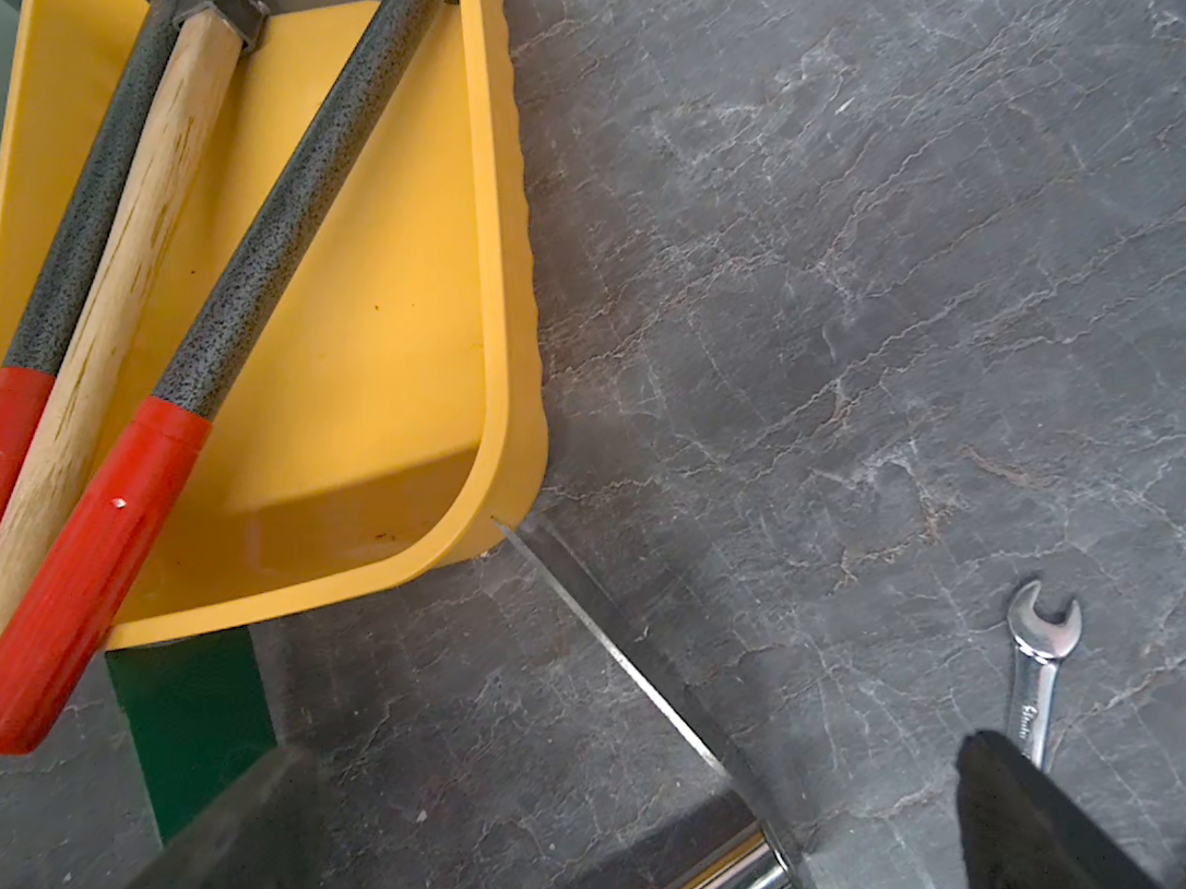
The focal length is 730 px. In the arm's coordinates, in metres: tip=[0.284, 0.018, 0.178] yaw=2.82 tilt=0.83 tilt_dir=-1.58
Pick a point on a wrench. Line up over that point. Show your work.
Wrench: pixel (1044, 641)
Spot straight below the gripper: (791, 713)
Error right in the image ≈ 0.079 m
Error up in the image ≈ 0.022 m
Image right, in the arm's axes = (cos(yaw), sin(yaw)) = (cos(2.82), sin(2.82)) = (-0.949, 0.316)
Image up, in the arm's axes = (-sin(yaw), cos(yaw)) = (-0.316, -0.949)
Move = error right × image right + error up × image up = 0.079 × (-0.949, 0.316) + 0.022 × (-0.316, -0.949) = (-0.082, 0.004) m
New position = tip + move = (0.284, 0.018) + (-0.082, 0.004) = (0.202, 0.022) m
Distance to move = √((-0.082)² + 0.004²) = 0.082 m
Lined up already (within 0.02 m)? 0.082 ≥ 0.02, so no
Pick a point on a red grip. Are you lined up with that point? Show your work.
Red grip: pixel (54, 637)
Spot straight below the gripper: (791, 713)
Error right in the image ≈ -0.218 m
Error up in the image ≈ 0.019 m
Image right, in the arm's axes = (cos(yaw), sin(yaw)) = (cos(2.82), sin(2.82)) = (-0.949, 0.316)
Image up, in the arm's axes = (-sin(yaw), cos(yaw)) = (-0.316, -0.949)
Move = error right × image right + error up × image up = -0.218 × (-0.949, 0.316) + 0.019 × (-0.316, -0.949) = (0.201, -0.087) m
New position = tip + move = (0.284, 0.018) + (0.201, -0.087) = (0.485, -0.069) m
Distance to move = √(0.201² + (-0.087)²) = 0.219 m
Lined up (within 0.02 m)? 0.219 ≥ 0.02, so no
